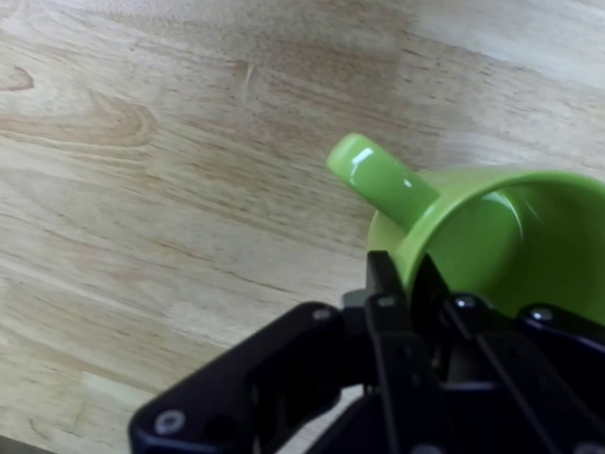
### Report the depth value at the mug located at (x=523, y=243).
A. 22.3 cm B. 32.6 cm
A. 22.3 cm

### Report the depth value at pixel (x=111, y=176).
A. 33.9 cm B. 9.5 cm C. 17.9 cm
A. 33.9 cm

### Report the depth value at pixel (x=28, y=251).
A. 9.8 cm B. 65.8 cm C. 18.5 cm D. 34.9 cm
D. 34.9 cm

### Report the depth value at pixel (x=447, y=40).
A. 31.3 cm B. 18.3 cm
A. 31.3 cm

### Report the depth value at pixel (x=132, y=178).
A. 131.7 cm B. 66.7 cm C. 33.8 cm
C. 33.8 cm

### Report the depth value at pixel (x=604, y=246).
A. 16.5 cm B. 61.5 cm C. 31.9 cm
A. 16.5 cm

